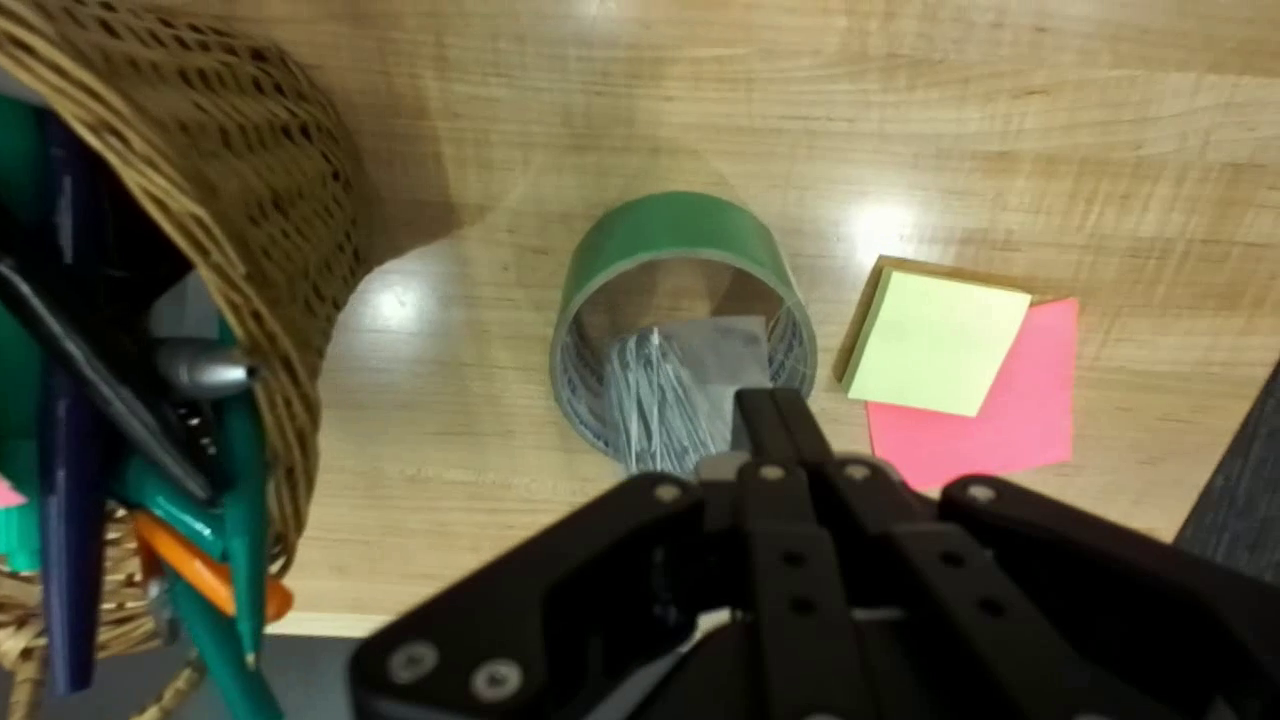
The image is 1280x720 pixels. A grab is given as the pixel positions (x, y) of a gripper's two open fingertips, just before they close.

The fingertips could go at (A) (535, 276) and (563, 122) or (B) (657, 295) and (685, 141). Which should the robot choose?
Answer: B

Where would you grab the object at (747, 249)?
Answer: [[677, 177], [677, 260]]

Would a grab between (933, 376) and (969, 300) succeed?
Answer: No

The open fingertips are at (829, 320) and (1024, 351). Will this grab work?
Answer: Yes

